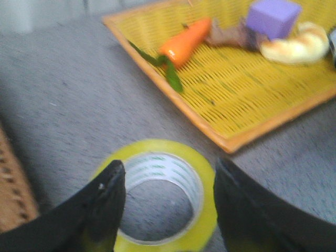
Could you work out how far sideways the hand must move to line up with the tape @ (162, 197)? (Unit: mm) Reply in plain English. -> Roughly 4 millimetres to the left for the tape @ (162, 197).
What is the remaining forward travel for the fingers to reach the tape @ (162, 197)? (Unit: mm) Reply in plain English. -> Approx. 122 millimetres.
